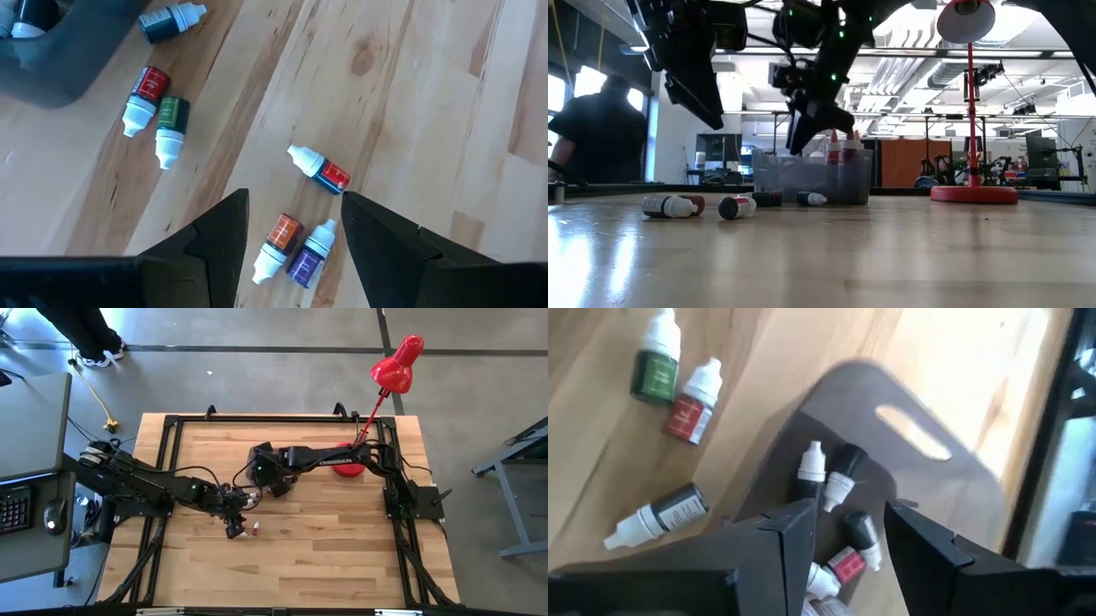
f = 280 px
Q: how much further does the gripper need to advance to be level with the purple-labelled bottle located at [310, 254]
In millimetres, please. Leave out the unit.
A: 55
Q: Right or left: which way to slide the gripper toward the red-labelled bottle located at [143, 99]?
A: left
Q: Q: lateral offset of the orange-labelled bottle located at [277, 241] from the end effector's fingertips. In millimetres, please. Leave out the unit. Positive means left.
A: 9
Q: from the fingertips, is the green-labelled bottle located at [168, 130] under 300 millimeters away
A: yes
